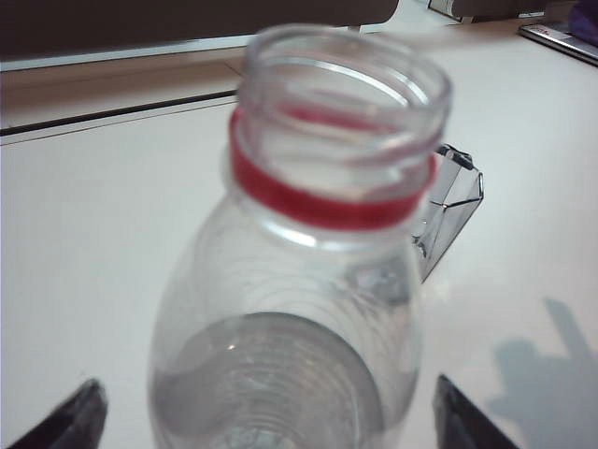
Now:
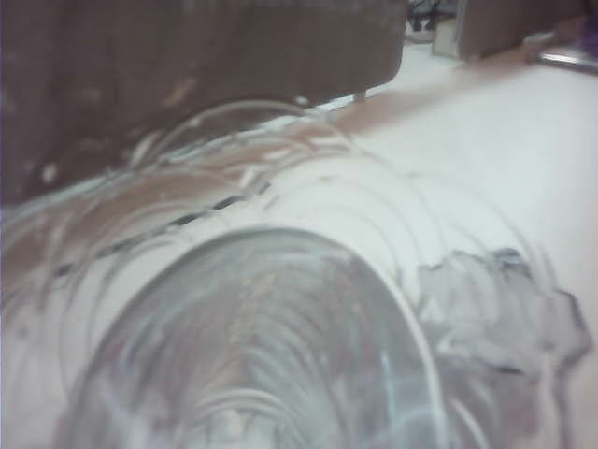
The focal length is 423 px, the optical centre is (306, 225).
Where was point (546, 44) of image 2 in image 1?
[536, 21]
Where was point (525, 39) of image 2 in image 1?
[520, 14]
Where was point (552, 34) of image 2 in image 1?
[543, 13]
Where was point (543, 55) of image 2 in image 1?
[528, 30]
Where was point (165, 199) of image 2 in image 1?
[163, 81]
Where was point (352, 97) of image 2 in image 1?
[347, 30]
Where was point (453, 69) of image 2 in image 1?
[445, 26]
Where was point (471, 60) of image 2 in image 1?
[464, 21]
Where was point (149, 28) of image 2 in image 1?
out of view
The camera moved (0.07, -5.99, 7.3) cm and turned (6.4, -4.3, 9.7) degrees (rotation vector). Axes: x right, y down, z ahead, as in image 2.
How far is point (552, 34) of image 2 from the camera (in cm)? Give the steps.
Same point in image 1: (543, 13)
Lens distortion: small
Without the rotation = (543, 13) rotated by (-6.4, 4.3, -9.7) degrees = (537, 23)
Disparity in x = 537 - 552 = -15 px
Pixels from centre = 537 - 306 = 231 px
Depth = (focal length × move right - pixels from centre × move ahead) / disparity = (423 × 0.07 - 231 × 7.3) / (-15) = (29.61 - 1686.3) / (-15) = -1656.69 / (-15) = 110.4 cm
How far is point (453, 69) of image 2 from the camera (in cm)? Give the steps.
Same point in image 1: (445, 26)
Lens distortion: small
Without the rotation = (445, 26) rotated by (-6.4, 4.3, -9.7) degrees = (442, 55)
Disparity in y = 55 - 69 = -14 px
Pixels from centre = 55 - 225 = -170 px
Depth = (focal length × move down - pixels from centre × move ahead) / disparity = (423 × (-5.99) - (-170) × 7.3) / (-14) = (-2533.77 - (-1241)) / (-14) = -1292.77 / (-14) = 92.3 cm
